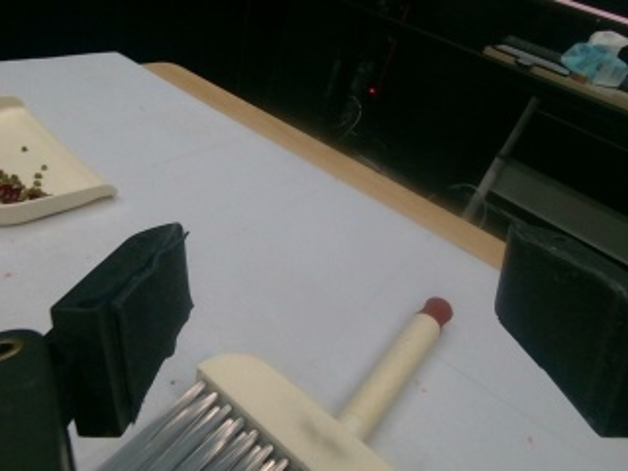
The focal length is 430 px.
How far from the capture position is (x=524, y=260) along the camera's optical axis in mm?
89

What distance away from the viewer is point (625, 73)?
3.592 feet

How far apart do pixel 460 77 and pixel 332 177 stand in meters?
1.446

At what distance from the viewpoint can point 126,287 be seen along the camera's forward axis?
7.1 cm

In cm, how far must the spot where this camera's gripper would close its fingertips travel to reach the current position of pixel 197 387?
14.6

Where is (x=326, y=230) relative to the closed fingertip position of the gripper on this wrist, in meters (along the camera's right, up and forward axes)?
(0.004, 0.011, 0.281)

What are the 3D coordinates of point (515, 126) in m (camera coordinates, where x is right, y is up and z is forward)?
(0.705, 0.382, 1.495)

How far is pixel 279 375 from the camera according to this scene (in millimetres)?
232

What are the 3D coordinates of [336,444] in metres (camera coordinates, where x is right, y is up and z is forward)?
(0.011, -0.103, 0.210)

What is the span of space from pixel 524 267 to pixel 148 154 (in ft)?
1.312

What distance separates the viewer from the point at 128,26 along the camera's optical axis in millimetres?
1356

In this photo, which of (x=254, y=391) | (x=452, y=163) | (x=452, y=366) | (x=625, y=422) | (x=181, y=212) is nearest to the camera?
(x=625, y=422)

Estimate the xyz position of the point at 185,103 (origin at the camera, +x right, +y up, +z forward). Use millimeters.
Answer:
(-161, 166, 531)

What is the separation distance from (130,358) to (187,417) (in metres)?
0.158

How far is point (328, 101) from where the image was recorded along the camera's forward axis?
5.931ft

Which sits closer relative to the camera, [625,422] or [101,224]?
[625,422]

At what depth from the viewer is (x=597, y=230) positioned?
1.504 m

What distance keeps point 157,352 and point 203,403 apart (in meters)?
0.149

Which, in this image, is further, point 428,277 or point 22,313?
point 428,277

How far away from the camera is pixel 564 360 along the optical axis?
3.10 inches

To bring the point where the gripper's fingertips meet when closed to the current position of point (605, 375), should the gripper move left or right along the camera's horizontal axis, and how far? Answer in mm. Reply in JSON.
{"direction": "right", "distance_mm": 40}

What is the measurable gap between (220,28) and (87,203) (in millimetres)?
1470

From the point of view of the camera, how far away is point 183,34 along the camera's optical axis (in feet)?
5.072

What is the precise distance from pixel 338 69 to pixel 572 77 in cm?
95.0

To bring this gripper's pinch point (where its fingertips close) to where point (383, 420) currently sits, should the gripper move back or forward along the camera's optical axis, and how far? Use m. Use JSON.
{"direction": "forward", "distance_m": 0.142}

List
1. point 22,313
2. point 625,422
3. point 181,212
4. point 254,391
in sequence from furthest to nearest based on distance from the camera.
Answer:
point 181,212 > point 22,313 > point 254,391 > point 625,422

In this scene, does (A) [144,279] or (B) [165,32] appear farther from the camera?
(B) [165,32]
